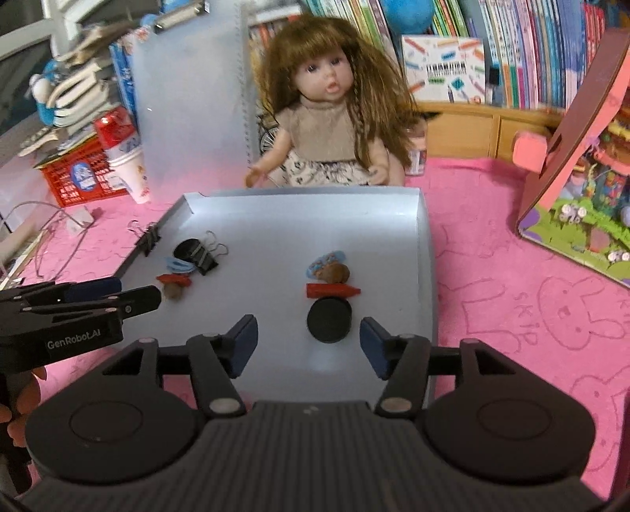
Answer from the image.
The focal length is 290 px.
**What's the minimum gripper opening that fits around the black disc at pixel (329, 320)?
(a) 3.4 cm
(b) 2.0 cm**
(a)

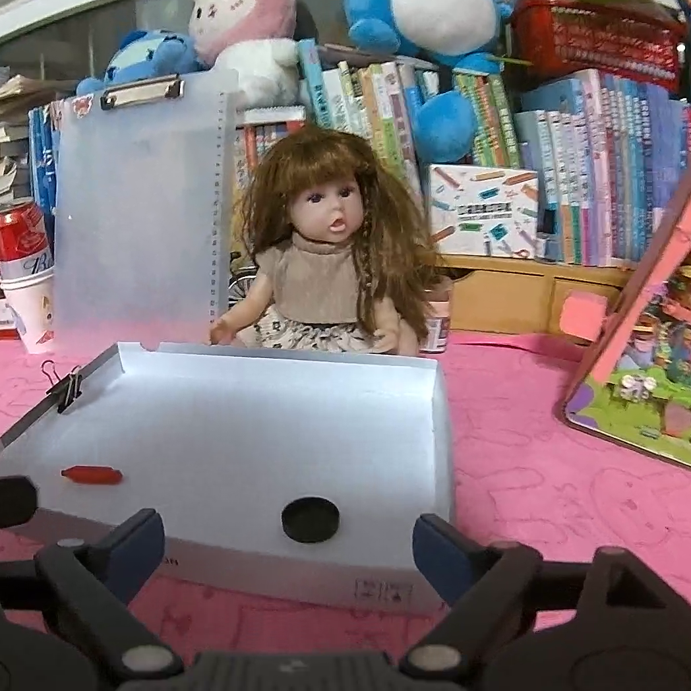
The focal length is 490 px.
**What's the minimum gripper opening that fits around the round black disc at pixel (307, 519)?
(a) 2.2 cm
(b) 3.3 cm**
(b)

